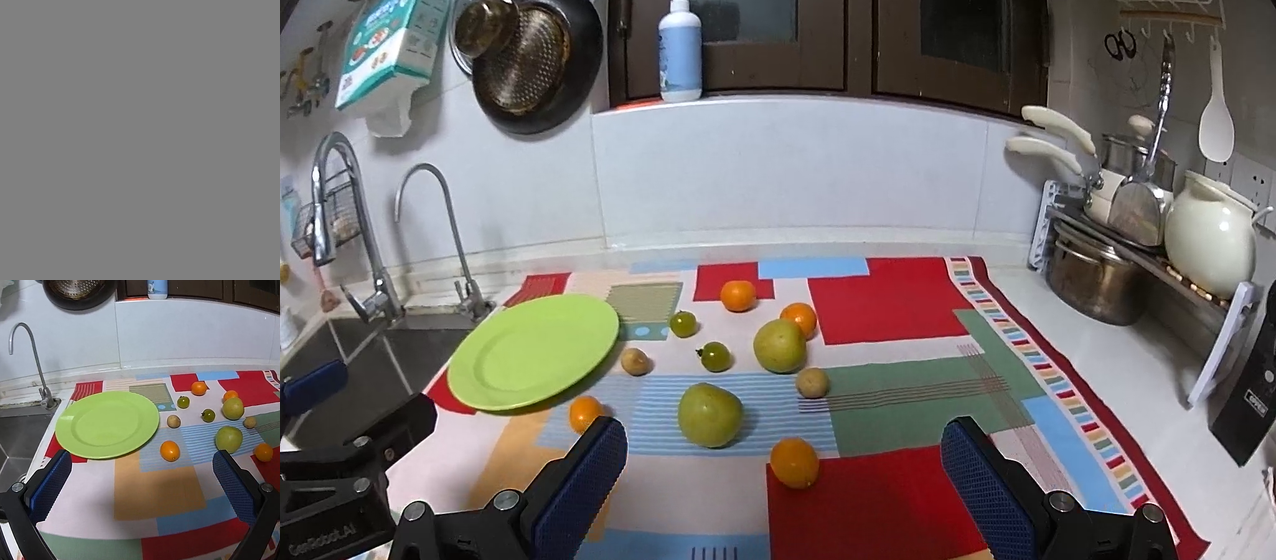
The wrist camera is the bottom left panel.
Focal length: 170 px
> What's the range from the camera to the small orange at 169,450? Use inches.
Maybe 10.5 in.
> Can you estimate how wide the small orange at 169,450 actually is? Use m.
Best guess: 0.032 m.
